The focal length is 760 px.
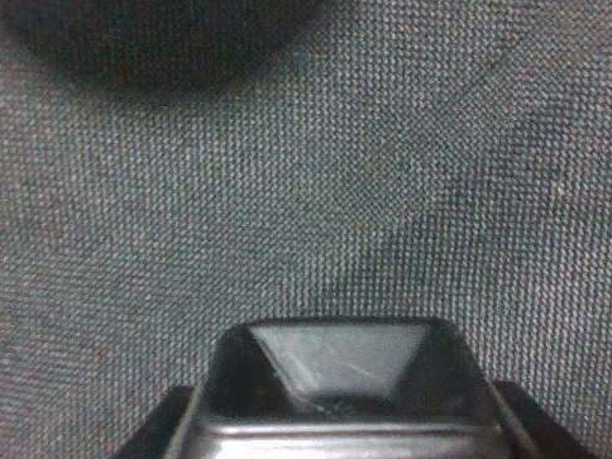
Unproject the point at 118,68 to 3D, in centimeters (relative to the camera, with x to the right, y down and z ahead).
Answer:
(-4.7, -4.0, 19.2)

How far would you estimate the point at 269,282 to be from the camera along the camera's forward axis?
0.649 ft

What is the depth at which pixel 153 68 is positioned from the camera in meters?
0.192

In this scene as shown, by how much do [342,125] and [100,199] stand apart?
0.065m

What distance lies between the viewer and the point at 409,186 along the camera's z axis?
0.191 m

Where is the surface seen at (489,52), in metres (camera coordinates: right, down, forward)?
(0.044, -0.043, 0.186)

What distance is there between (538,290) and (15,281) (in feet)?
0.447

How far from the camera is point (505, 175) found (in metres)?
0.189

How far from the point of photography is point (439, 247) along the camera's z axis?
194 millimetres

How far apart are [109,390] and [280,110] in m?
0.088

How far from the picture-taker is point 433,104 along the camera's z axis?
0.620 ft

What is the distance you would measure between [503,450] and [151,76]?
0.451 ft

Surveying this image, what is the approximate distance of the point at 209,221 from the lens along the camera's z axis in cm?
19.7

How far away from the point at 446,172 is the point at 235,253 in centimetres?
5.8

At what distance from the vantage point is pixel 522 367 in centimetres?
19.7

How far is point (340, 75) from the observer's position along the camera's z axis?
0.619 feet

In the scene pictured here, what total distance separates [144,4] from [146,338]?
85 millimetres

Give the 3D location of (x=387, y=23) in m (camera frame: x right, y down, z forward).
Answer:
(0.020, -0.050, 0.186)
